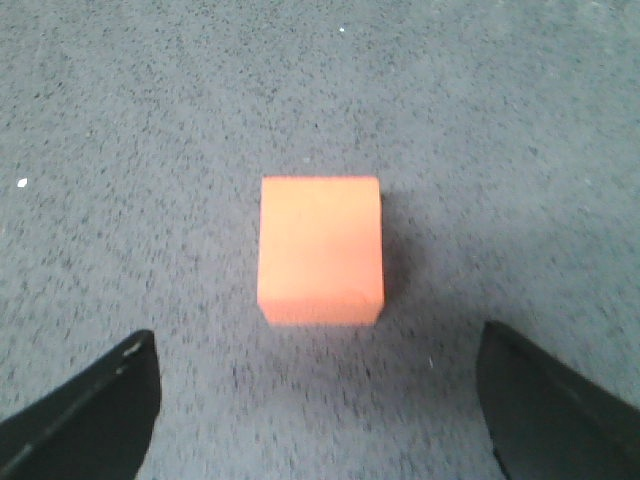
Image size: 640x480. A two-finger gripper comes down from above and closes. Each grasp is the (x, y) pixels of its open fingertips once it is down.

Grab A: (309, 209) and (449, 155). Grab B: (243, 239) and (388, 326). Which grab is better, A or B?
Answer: B

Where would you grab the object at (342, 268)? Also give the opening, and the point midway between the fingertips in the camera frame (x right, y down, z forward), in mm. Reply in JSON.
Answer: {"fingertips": [[245, 255], [396, 255]], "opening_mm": 82, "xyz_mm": [2, 14, 265]}

